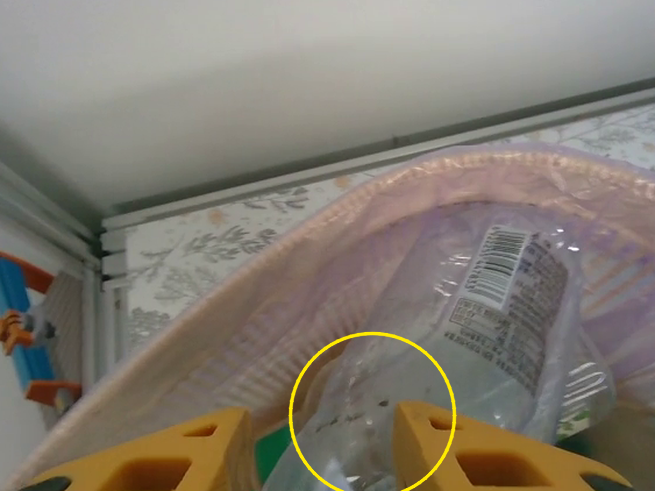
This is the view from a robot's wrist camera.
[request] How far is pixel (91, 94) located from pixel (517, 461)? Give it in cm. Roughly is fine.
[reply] 44
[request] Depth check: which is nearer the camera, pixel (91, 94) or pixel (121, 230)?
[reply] pixel (91, 94)
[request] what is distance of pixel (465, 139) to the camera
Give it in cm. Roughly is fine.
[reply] 50
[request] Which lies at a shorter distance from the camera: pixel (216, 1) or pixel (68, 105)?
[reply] pixel (216, 1)
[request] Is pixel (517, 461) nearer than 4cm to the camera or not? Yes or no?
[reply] no
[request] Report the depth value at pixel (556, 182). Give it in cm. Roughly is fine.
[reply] 14
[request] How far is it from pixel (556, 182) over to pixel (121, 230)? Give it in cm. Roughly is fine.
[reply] 47
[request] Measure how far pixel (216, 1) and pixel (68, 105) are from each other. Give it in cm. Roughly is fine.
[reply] 17
